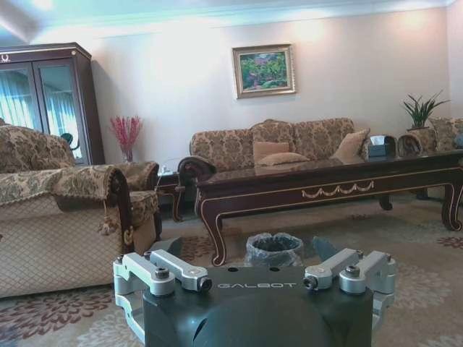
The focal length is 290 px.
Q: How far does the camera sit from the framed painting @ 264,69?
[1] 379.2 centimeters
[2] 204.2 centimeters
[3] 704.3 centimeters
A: [1] 379.2 centimeters
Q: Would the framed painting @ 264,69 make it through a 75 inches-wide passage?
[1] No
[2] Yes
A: [2] Yes
